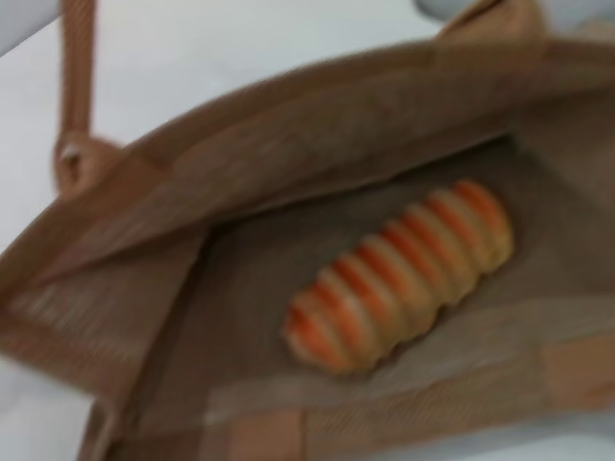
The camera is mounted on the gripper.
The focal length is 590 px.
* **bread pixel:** x=400, y=275
